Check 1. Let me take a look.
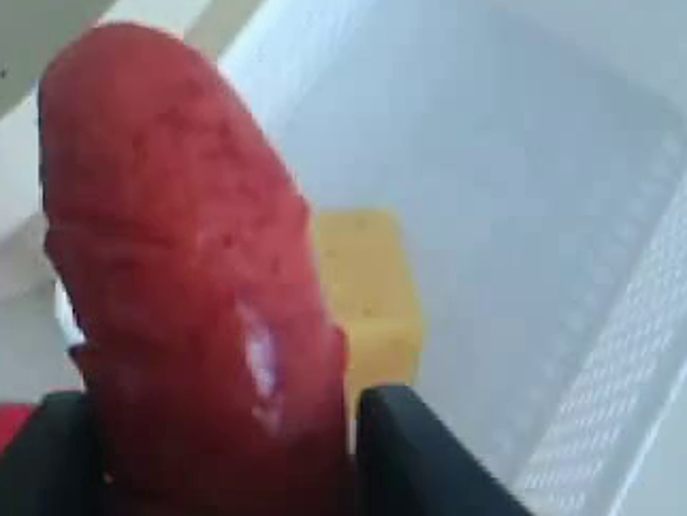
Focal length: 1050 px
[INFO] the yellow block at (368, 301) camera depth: 33 centimeters
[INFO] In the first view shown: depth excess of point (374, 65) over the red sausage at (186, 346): 30 centimeters
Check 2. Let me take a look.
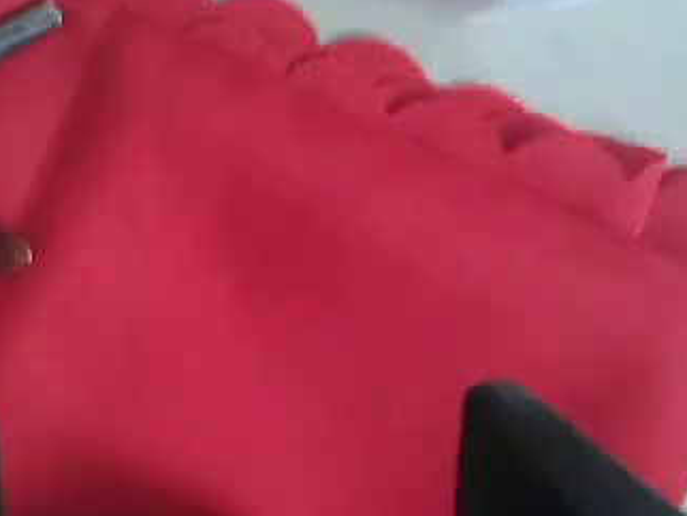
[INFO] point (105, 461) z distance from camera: 33 centimeters
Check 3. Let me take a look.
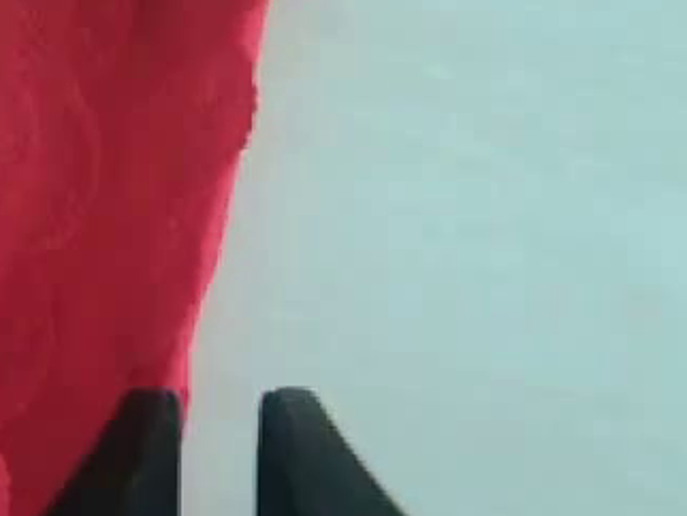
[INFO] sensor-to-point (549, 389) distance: 24 centimeters
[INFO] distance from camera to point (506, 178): 23 centimeters
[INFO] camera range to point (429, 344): 24 centimeters
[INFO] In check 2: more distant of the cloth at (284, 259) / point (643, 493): the cloth at (284, 259)
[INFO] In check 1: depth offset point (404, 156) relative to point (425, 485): 29 centimeters
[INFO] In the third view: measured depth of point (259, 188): 23 centimeters
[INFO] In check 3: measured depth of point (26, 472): 23 centimeters
